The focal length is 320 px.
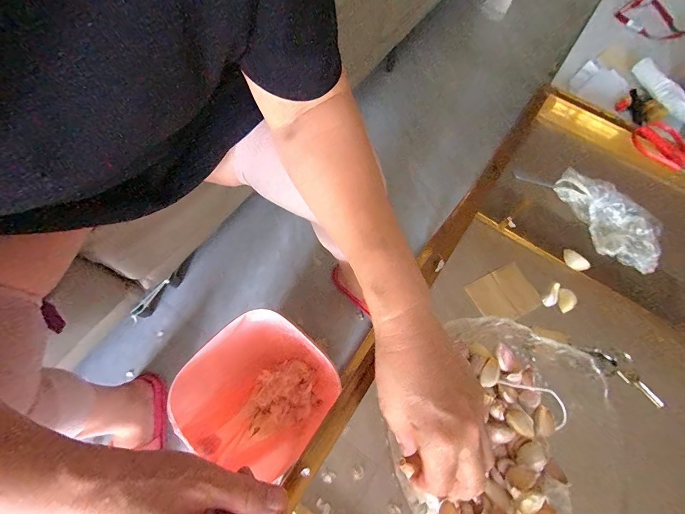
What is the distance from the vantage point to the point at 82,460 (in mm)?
207

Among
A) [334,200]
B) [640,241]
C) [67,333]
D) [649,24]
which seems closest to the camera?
[334,200]

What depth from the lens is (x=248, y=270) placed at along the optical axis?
78.9cm

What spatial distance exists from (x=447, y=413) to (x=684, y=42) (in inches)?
36.91

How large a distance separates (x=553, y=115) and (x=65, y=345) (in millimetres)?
889

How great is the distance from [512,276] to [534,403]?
584 millimetres

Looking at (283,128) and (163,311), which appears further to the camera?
(163,311)

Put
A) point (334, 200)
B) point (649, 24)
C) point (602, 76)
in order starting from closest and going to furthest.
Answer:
point (334, 200)
point (602, 76)
point (649, 24)

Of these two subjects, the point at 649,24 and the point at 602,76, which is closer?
the point at 602,76

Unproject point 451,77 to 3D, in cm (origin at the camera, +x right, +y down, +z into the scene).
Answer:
(37.2, -61.5, 109.0)

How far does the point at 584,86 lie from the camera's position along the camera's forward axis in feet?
2.154

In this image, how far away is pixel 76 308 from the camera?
1.599 ft

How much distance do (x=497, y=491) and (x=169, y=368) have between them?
68.2cm

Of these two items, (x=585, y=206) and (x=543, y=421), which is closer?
(x=543, y=421)

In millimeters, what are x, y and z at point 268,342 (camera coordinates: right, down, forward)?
(-158, 183, 679)

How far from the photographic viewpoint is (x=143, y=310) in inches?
27.47

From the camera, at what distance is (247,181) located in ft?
1.353

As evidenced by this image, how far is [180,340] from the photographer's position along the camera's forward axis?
0.730 m

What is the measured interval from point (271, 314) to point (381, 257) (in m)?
0.283

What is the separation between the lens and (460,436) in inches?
8.41

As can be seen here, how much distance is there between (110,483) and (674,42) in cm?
111.8

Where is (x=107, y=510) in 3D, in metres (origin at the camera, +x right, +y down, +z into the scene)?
(-0.144, 0.155, 0.195)

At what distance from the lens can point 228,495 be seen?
208 millimetres
